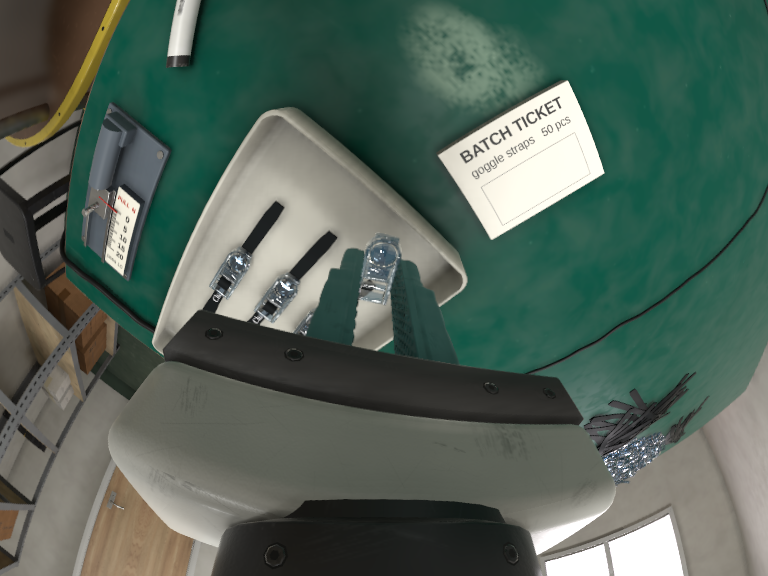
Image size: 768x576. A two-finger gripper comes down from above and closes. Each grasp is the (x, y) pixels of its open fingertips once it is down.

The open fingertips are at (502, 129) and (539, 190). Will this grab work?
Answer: No

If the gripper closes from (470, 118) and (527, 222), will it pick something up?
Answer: Yes

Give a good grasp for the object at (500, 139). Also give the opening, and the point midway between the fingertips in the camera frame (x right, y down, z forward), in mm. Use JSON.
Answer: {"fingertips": [[495, 102], [550, 209]], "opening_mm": 90, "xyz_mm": [97, -88, 177]}

